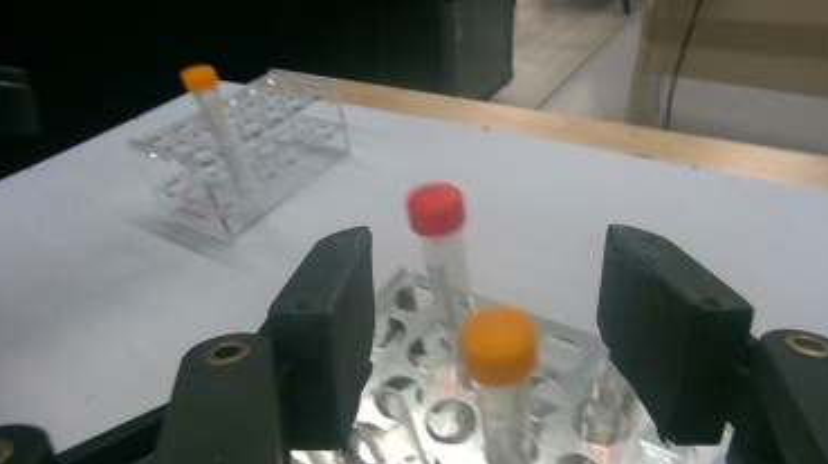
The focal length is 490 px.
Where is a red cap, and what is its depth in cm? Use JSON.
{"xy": [434, 200], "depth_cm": 17.4}
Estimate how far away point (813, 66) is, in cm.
125.1
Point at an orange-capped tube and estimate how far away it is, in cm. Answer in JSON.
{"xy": [497, 337], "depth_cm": 13.0}
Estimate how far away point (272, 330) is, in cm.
7.6
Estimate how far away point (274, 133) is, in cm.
39.3
